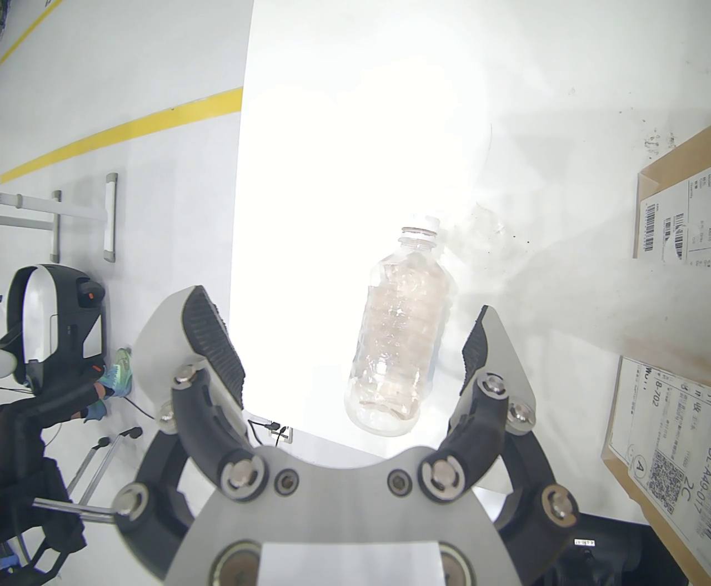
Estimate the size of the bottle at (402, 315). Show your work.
True size ≈ 18.0 cm
Opposite edges: (378, 434), (423, 217)
Apparent size = √((423 − 378)² + (434 − 217)²) = 222 px
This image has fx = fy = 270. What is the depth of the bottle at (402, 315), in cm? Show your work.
Distance from the camera = focal length × true size / apparent size = 270 × 18.0 / 222 = 21.9 cm
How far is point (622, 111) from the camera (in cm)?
18.8
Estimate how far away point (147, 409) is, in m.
1.348
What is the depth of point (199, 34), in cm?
114.0
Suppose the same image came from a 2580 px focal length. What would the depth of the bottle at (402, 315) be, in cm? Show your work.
Distance from the camera = focal length × true size / apparent size = 2580 × 18.0 / 222 = 209.2 cm
